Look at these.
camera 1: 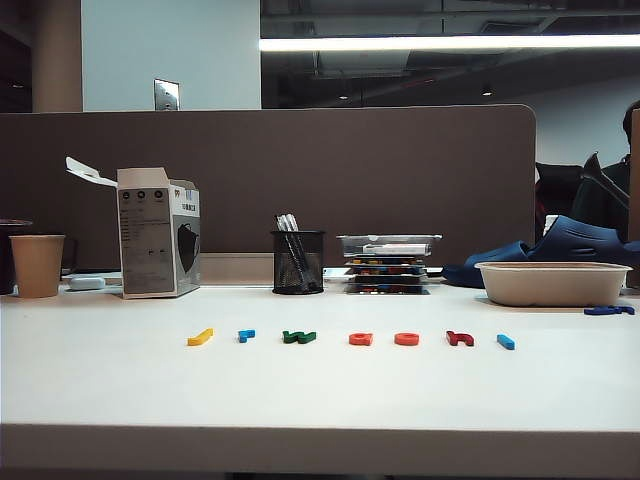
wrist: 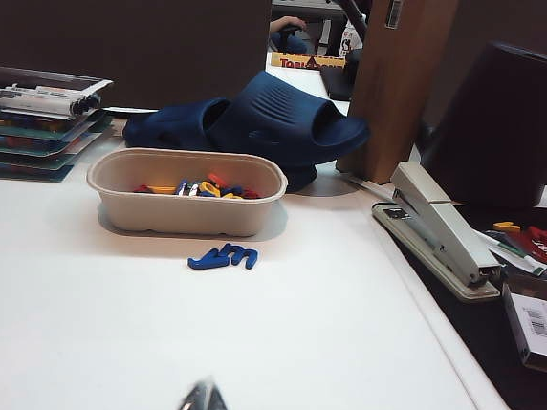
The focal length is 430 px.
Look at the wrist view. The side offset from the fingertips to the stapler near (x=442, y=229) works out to 7.0 in right.
